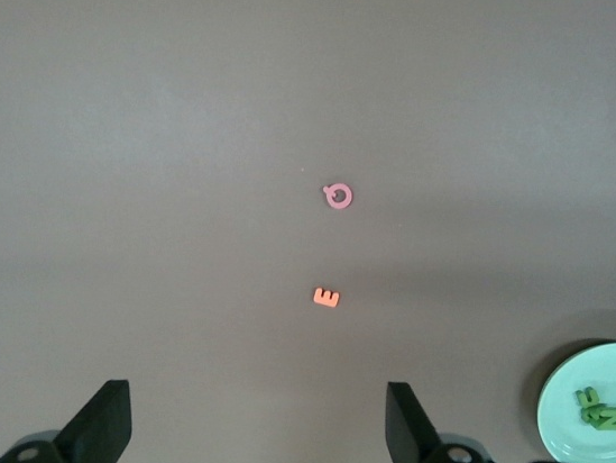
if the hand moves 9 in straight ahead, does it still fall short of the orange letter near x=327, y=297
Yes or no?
yes
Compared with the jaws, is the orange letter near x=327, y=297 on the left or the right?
In this image, the orange letter near x=327, y=297 sits on the gripper's right.
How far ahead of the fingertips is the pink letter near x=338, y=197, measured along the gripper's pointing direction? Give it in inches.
Looking down the gripper's axis, the fingertips are behind the pink letter near x=338, y=197 by 16.5 in.
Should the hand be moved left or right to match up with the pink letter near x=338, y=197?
Compared with the jaws, the pink letter near x=338, y=197 is off to the right.
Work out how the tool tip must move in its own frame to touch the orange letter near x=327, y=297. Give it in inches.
In the gripper frame, the offset from the fingertips to the orange letter near x=327, y=297 is 2.6 in to the right, 2.0 in down and 16.7 in forward.
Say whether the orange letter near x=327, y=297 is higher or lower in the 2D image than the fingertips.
The orange letter near x=327, y=297 is higher in the 2D image.
